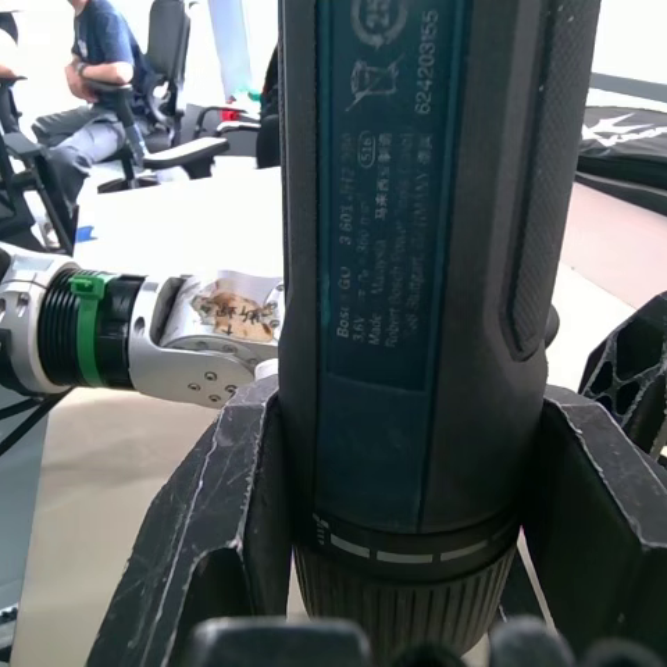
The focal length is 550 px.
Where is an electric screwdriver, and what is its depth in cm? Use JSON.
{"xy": [434, 111], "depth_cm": 5.7}
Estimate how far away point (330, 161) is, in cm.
6.2
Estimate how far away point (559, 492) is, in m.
0.072
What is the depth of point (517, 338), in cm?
6.5
